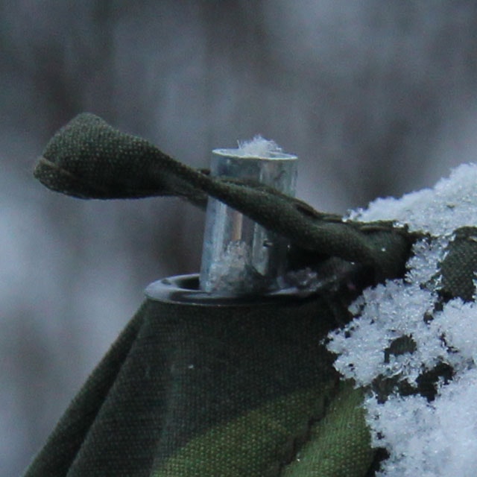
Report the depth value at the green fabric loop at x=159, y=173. The depth is 6.8 inches.
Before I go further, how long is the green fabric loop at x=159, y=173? Somewhere around 2.0 inches.
